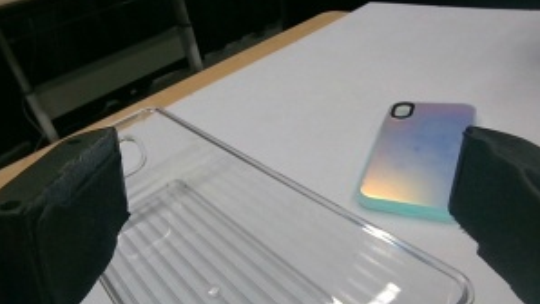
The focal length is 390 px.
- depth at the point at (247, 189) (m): 0.324
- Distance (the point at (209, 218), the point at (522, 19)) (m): 0.505
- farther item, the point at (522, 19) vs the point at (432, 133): point at (522, 19)
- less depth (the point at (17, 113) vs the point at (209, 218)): point at (209, 218)
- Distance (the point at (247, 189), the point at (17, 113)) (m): 1.563
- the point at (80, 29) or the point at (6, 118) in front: point at (6, 118)
